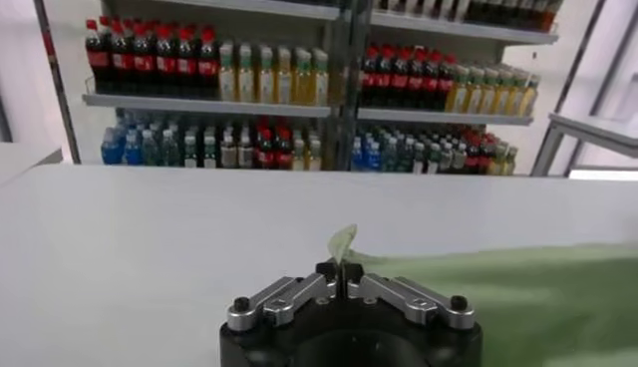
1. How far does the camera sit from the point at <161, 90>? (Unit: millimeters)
Around 1183 mm.
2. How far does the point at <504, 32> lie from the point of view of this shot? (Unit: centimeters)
Around 130.6 cm.
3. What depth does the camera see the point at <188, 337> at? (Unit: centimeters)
Around 24.8 cm.
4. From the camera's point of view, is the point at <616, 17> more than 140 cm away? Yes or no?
Yes.
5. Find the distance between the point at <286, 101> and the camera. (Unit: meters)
Around 1.273 m.
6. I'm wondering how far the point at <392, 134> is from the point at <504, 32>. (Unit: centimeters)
Around 59.7 cm.
